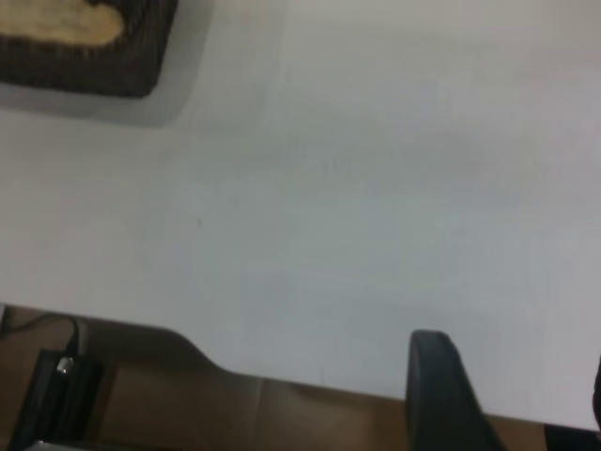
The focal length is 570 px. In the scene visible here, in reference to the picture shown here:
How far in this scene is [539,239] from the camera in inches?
17.57

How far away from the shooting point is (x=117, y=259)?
0.457 meters

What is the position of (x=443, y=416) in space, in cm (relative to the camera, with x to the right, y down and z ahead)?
(2.3, 2.9, 9.0)

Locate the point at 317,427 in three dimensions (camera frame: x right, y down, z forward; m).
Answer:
(0.043, 0.380, 1.109)

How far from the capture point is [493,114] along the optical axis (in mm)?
478

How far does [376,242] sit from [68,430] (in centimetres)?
88.7

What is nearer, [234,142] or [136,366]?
[234,142]

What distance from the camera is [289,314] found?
17.28 inches

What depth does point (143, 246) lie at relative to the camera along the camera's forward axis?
45.9cm

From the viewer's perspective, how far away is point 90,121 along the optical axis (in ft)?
1.616

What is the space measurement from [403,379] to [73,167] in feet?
1.036

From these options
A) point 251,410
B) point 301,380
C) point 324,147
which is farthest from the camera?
point 251,410

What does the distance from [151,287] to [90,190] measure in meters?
0.099

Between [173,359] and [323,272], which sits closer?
[323,272]

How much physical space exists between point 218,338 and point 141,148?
174 millimetres

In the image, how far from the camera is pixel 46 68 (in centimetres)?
42.8

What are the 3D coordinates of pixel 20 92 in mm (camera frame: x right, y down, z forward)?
(-240, -120, 503)

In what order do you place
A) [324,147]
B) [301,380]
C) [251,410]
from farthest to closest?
[251,410]
[324,147]
[301,380]

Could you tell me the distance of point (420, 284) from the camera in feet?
1.446

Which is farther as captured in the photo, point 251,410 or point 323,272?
point 251,410

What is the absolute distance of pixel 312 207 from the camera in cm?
46.2

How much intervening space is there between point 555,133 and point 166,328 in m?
0.348

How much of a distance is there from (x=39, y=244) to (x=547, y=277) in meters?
0.398
